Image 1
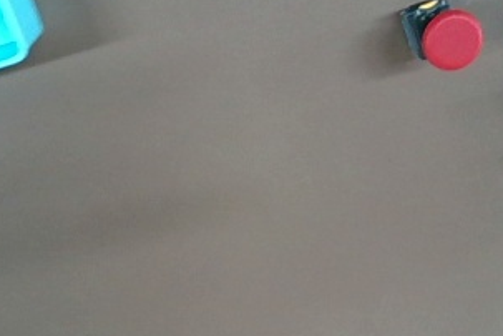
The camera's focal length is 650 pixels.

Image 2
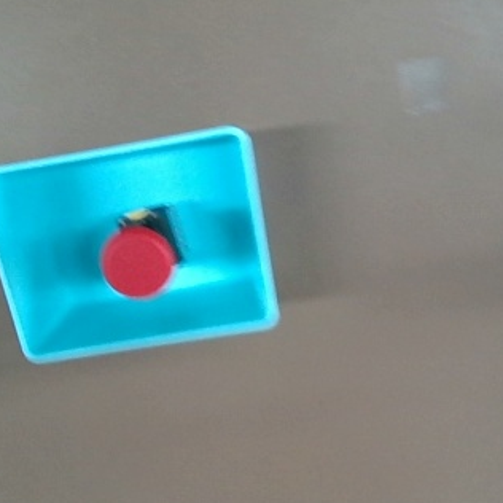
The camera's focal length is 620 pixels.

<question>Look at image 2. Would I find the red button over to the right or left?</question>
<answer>left</answer>
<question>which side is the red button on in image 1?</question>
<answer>right</answer>
